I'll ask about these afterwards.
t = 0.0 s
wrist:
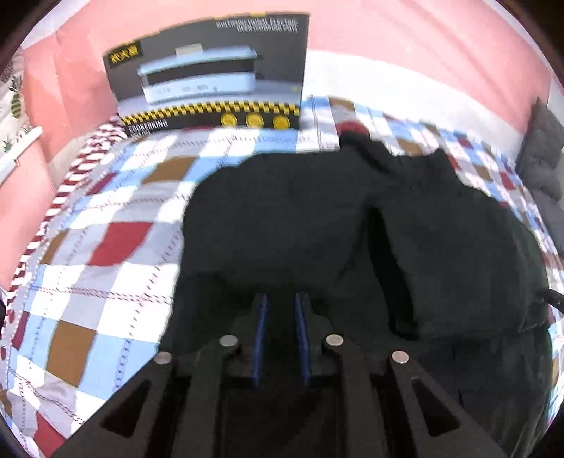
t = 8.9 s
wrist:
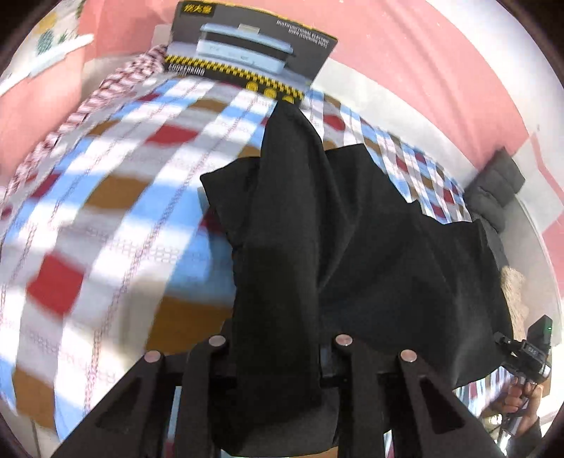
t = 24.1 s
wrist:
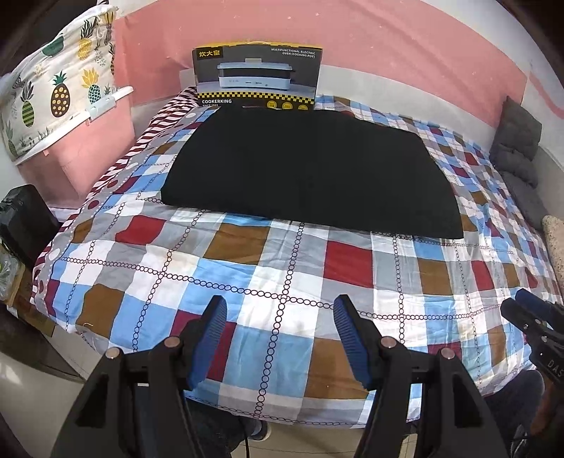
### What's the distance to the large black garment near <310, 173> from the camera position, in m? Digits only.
0.320

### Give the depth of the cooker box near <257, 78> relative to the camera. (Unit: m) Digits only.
0.560

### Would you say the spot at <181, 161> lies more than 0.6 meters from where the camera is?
no

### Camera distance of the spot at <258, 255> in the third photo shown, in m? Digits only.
0.289

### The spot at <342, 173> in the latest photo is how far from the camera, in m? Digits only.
0.324

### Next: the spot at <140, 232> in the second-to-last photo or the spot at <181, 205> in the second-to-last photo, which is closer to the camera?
spot at <140, 232> in the second-to-last photo

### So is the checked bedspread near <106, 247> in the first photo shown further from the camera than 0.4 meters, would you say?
no

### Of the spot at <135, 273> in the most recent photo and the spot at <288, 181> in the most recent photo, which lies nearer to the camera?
spot at <135, 273> in the most recent photo

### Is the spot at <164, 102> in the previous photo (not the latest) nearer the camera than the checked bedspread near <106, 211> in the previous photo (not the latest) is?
no

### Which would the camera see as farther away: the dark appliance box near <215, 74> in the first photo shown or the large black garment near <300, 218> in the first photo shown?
dark appliance box

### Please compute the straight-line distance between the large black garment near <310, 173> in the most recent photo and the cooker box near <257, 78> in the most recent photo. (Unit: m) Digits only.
0.507

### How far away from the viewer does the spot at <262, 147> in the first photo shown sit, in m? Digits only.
0.346

